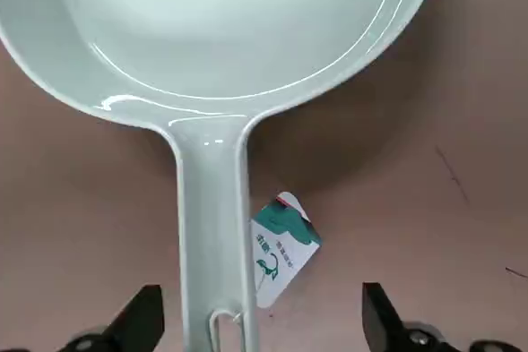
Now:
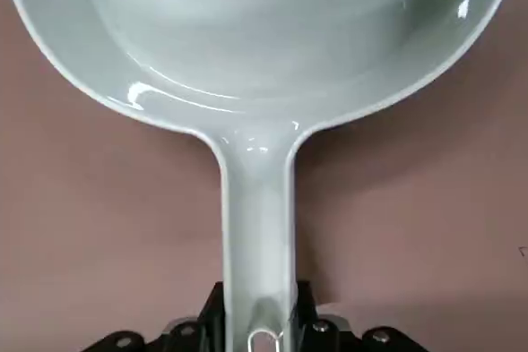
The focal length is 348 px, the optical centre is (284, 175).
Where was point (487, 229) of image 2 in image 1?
out of view
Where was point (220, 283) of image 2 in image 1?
on the gripper
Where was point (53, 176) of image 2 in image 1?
out of view
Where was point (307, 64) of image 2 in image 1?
out of view
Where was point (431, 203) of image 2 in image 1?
out of view
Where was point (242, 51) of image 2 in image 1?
out of view
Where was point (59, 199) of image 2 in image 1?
out of view
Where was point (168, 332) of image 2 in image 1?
on the gripper
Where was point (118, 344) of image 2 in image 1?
on the gripper
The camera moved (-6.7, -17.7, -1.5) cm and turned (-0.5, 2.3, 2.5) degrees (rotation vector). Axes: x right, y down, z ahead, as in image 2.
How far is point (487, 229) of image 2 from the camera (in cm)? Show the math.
Same point in image 1: out of view, so can't triangulate
Depth by eye ≈ 20.2 cm
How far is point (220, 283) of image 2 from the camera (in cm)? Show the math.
Same point in image 1: it moves with the camera, so can't triangulate
Depth by eye ≈ 15.0 cm
